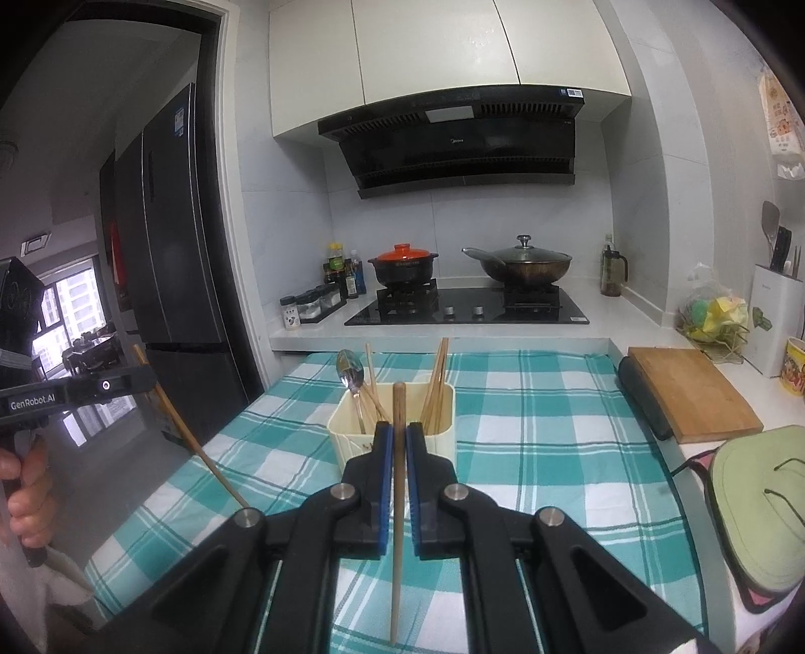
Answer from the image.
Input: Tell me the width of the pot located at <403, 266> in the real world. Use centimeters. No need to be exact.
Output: 20
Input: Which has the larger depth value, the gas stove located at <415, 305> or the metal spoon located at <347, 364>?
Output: gas stove
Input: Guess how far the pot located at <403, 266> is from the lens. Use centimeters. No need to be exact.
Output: 100
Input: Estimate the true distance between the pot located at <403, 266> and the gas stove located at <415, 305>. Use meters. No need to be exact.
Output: 0.14
